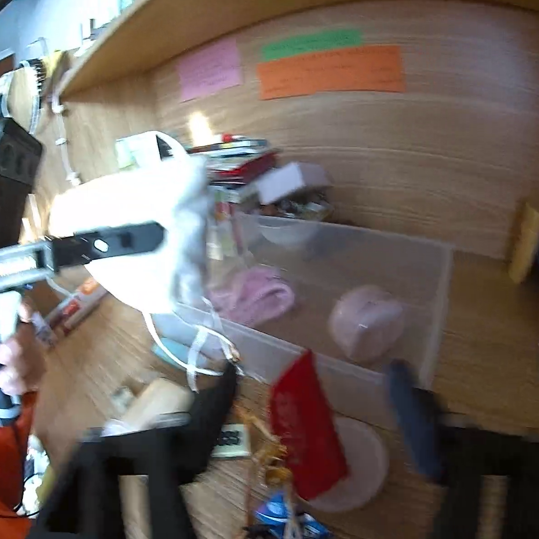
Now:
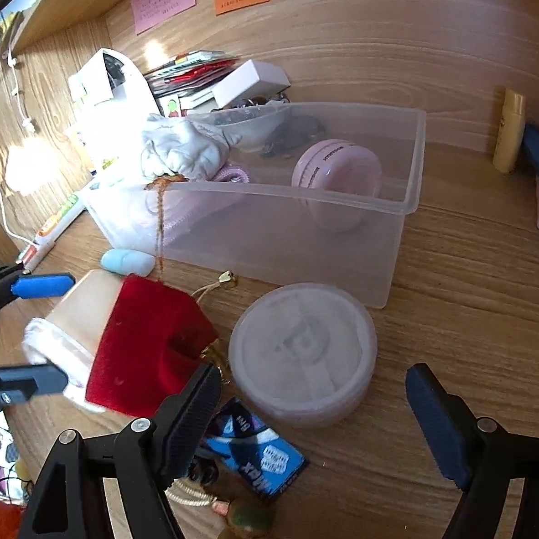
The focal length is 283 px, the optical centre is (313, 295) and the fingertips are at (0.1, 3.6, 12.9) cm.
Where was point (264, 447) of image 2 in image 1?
[302, 525]
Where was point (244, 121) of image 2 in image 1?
[288, 226]
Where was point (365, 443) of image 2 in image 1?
[375, 525]
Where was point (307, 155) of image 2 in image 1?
[345, 301]
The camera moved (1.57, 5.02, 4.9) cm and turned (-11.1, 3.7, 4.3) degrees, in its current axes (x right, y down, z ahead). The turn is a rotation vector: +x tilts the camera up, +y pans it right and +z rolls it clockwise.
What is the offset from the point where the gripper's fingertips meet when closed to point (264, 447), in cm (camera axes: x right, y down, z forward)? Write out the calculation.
In image 1: (302, 525)
Lens distortion: too large to triangulate
Depth by eye ≈ 11.2 cm
Right of the camera ≈ -2.2 cm
Down from the camera ≈ 6.8 cm
Offset = (right, down, depth) - fingertips = (-2.2, 6.8, 11.2) - (0.1, 3.6, 12.9) = (-2.3, 3.2, -1.7) cm
Between the fingers? no
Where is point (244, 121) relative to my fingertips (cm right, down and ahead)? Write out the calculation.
In image 1: (288, 226)
Lens distortion: too large to triangulate
Depth by eye ≈ 25.0 cm
Right of the camera ≈ -7.2 cm
Down from the camera ≈ -18.3 cm
Offset = (right, down, depth) - fingertips = (-7.2, -18.3, 25.0) - (0.1, 3.6, 12.9) = (-7.3, -21.9, 12.1) cm
Between the fingers? no
